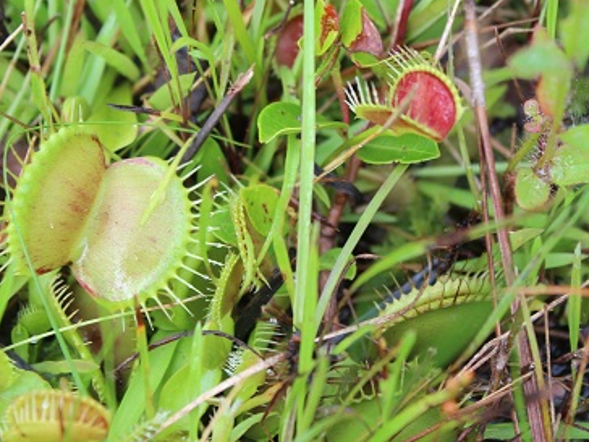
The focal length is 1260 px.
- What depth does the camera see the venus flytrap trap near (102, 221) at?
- 0.220 metres
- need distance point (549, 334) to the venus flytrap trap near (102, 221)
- 0.085 metres
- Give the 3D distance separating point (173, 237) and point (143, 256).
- 0.006 metres
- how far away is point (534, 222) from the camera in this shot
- 0.232 metres
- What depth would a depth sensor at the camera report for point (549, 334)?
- 0.235 metres
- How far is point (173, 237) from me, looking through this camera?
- 0.216 metres
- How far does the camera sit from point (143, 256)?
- 0.216 metres
